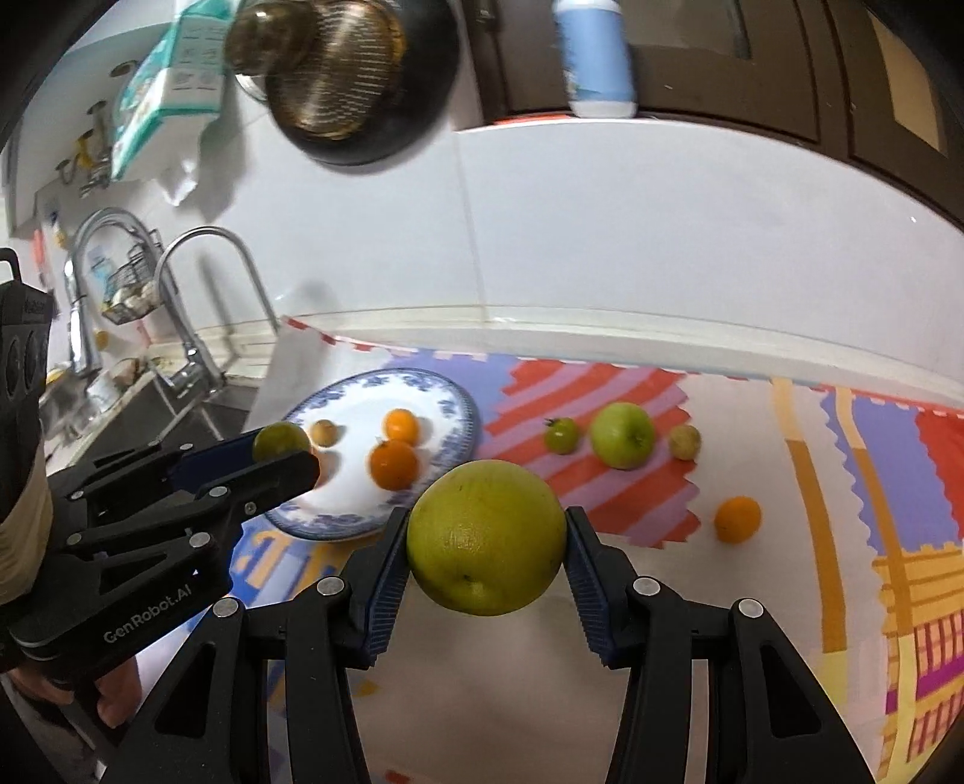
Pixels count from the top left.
Which has more distance from the camera: the worktop mat located at [778, 578] or the large yellow-green fruit located at [487, 537]? -> The worktop mat.
I'd like to know the width of the large yellow-green fruit located at [487, 537]. Measure in centimeters. -> 4.5 cm.
Please tell me the depth of the lone orange located at [737, 518] as seen from the camera. Measure in centimeters. -> 19.2 cm.
